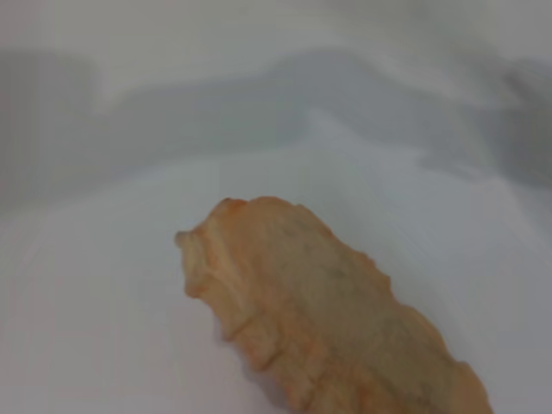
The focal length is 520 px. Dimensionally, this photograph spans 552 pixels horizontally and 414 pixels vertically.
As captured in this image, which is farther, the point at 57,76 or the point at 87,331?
the point at 57,76

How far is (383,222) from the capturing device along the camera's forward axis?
10.59 inches

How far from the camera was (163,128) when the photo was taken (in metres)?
0.28

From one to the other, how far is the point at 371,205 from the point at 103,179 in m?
0.14

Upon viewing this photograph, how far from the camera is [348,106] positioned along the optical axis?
1.069ft

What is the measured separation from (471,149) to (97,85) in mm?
223

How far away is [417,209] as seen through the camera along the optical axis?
0.28m

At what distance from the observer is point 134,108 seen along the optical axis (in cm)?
29.1

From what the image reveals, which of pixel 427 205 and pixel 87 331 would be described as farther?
pixel 427 205

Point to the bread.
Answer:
(327,319)

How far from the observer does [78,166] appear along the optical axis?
25.8 centimetres

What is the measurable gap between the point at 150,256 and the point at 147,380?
0.184 ft

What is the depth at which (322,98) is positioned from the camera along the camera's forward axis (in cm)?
32.6

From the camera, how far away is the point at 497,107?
0.35 metres

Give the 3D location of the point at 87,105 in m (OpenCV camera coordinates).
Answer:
(-0.105, -0.056, 0.285)

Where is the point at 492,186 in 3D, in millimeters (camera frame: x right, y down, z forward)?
(121, -12, 301)

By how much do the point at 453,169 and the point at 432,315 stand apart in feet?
0.34

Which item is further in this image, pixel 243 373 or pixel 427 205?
pixel 427 205
